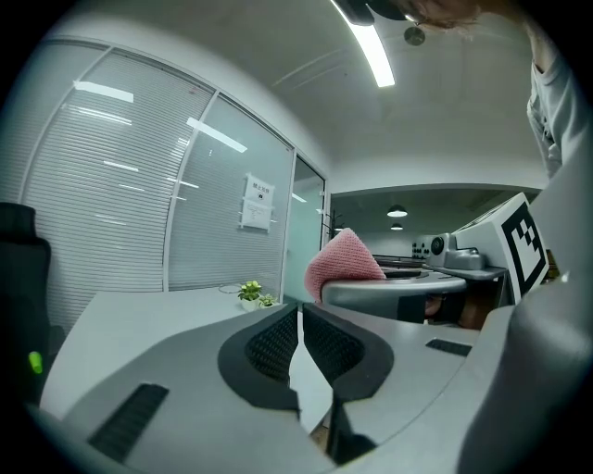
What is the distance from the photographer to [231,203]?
102.2 cm

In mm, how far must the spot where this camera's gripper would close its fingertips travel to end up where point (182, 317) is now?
682

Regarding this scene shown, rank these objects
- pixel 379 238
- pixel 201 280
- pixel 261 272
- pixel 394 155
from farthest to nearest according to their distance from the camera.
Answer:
pixel 379 238, pixel 394 155, pixel 261 272, pixel 201 280

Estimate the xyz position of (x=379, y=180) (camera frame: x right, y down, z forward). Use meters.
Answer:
(1.335, -0.883, 1.969)

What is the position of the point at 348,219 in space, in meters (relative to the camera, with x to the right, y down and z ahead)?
(1.463, -0.446, 3.730)

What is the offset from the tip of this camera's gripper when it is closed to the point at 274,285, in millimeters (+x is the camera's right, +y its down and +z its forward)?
(-232, 471, 1306)

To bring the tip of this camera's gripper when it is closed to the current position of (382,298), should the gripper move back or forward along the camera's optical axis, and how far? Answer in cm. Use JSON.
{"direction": "back", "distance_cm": 3.1}

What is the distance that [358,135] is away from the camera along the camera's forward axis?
218.3cm

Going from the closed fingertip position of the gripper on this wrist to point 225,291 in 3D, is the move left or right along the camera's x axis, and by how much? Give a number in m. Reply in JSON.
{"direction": "left", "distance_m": 0.489}

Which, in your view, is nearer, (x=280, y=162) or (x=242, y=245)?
(x=242, y=245)

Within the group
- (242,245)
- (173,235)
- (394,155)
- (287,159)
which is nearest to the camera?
(173,235)

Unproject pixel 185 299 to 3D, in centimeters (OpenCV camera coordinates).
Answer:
(-61.3, 35.5, 62.1)

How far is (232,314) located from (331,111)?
3.252m

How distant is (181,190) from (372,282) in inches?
41.88

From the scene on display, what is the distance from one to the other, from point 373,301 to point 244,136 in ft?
4.713

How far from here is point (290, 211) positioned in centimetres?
158.0

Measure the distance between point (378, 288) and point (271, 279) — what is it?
139.2 centimetres

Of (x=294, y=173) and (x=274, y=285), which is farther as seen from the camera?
(x=294, y=173)

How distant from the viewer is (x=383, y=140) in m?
1.929

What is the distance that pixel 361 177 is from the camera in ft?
7.022

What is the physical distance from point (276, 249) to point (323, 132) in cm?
231.5

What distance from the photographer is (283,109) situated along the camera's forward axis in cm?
142.2

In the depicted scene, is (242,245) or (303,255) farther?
(303,255)

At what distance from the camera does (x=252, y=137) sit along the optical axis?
3.673 feet

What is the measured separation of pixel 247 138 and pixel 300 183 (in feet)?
3.045

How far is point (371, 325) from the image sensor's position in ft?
0.202

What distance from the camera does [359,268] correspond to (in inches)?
3.99
